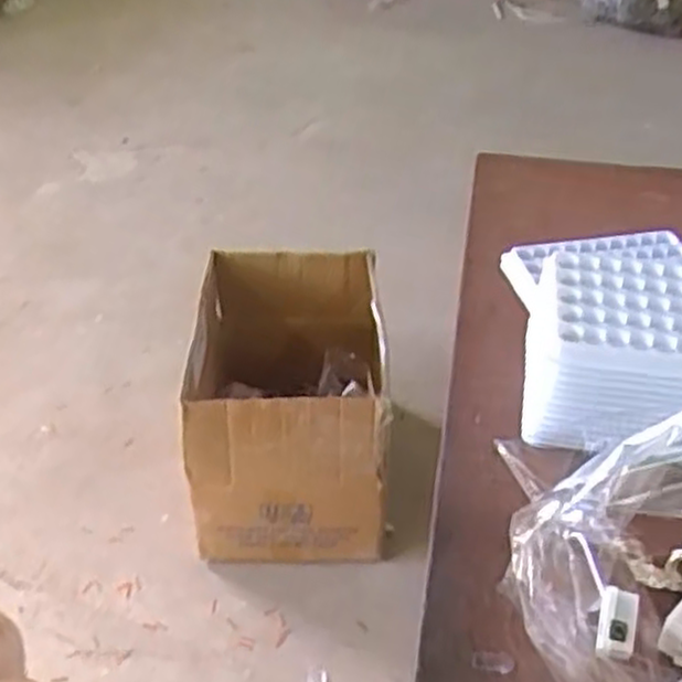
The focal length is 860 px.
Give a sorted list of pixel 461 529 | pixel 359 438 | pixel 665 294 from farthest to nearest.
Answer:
pixel 359 438 → pixel 665 294 → pixel 461 529

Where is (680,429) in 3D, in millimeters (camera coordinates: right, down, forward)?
(167, 44, 420)

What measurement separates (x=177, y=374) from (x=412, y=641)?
2.298 feet

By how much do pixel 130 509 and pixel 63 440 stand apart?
19.5 centimetres

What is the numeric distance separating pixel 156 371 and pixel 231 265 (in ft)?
1.167

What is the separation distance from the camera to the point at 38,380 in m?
1.635

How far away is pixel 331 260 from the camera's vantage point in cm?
137.1

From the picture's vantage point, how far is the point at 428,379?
1713 millimetres

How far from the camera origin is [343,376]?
1174 mm

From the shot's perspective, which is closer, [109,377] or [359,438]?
[359,438]

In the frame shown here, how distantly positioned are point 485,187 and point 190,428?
589mm

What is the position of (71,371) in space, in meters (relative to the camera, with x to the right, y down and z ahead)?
(-0.538, 0.061, 1.721)

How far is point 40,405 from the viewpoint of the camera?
5.139ft

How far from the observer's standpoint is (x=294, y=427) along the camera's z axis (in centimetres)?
113.1

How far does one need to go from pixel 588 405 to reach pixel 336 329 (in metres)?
0.972

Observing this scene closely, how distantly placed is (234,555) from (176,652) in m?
0.160

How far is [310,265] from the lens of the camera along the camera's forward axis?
1387 millimetres

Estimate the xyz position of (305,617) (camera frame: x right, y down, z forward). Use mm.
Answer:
(-51, 392, 1214)

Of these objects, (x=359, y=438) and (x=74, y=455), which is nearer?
(x=359, y=438)

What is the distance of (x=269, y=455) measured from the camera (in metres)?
1.153

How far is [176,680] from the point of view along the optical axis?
1138 millimetres

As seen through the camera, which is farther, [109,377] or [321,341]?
[109,377]

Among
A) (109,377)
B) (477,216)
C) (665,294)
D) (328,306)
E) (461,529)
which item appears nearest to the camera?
(461,529)
